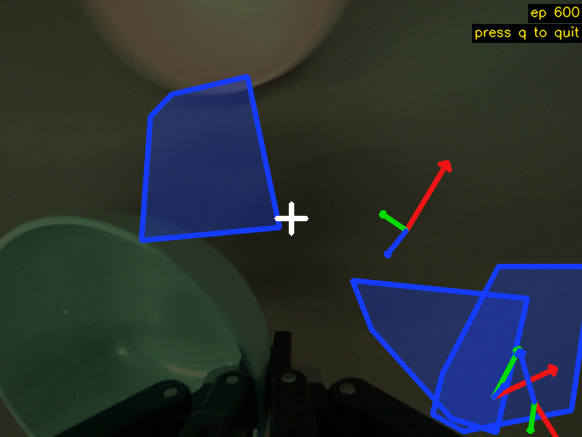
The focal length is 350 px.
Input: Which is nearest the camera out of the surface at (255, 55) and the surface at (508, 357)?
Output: The surface at (255, 55)
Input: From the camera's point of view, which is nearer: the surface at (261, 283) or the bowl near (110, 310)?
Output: The bowl near (110, 310)
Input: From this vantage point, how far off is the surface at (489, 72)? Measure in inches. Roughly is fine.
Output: 8 in
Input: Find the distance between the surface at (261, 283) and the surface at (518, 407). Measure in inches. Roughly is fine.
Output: 9 in
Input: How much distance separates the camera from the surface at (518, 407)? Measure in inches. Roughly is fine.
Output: 11 in
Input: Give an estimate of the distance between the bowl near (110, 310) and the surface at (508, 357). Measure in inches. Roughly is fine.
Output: 11 in
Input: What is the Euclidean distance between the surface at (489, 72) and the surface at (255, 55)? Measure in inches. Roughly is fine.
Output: 6 in
